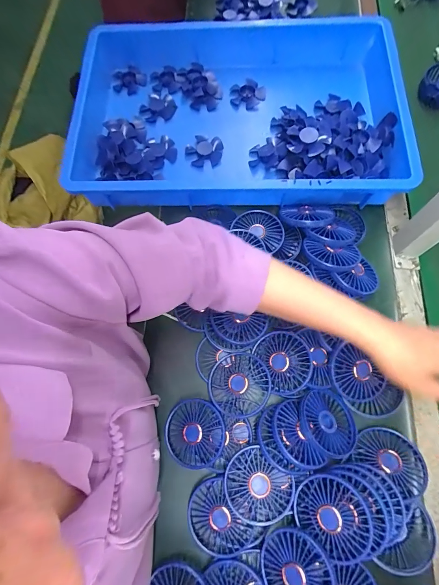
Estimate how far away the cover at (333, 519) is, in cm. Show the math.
Edge pixels: (302, 482), (369, 551)
Real span: about 11.4 cm
Apparent span = sqrt((369 - 302)^2 + (551 - 482)^2) = 96 px
Focal length: about 300 px
Depth = focal length * real span / apparent span = 300 * 11.4 / 96 = 35.6 cm
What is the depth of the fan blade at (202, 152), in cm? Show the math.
Edge pixels: (184, 151), (223, 151)
Real span: about 7.3 cm
Apparent span = 223 - 184 = 39 px
Depth = focal length * real span / apparent span = 300 * 7.3 / 39 = 56.2 cm
